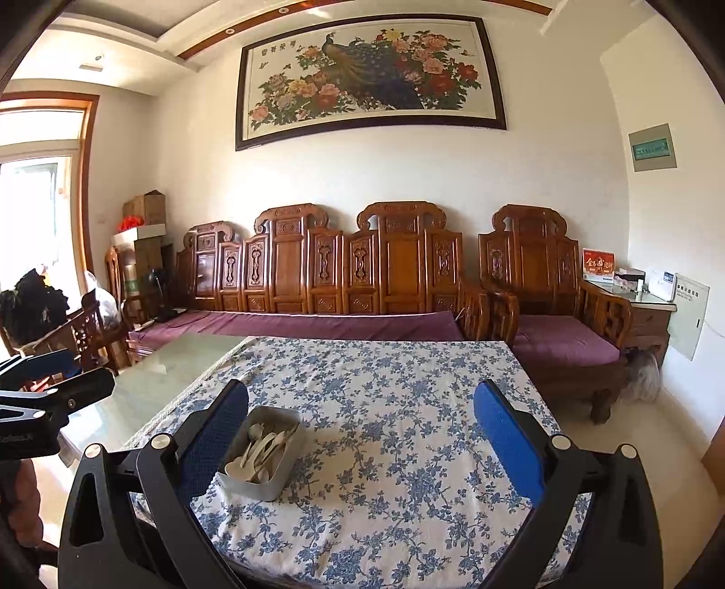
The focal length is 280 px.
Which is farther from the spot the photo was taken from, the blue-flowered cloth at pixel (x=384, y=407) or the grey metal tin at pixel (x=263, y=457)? The blue-flowered cloth is farther.
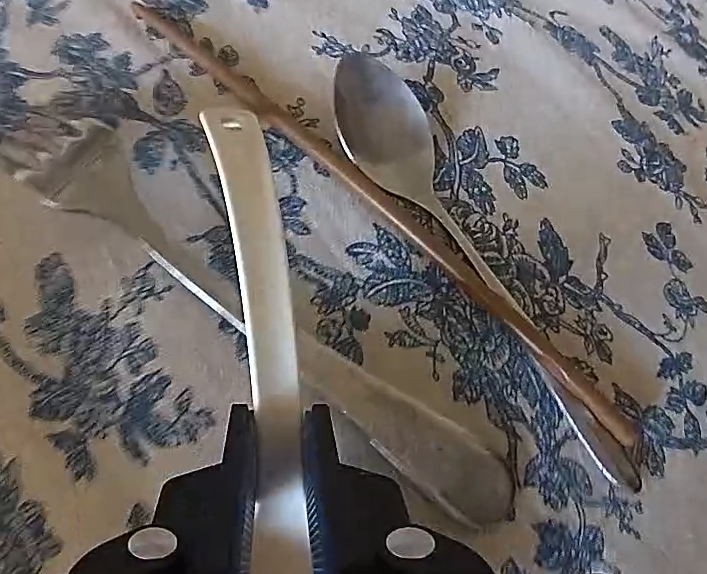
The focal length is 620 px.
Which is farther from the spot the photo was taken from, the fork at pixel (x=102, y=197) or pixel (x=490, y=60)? Pixel (x=490, y=60) is farther.
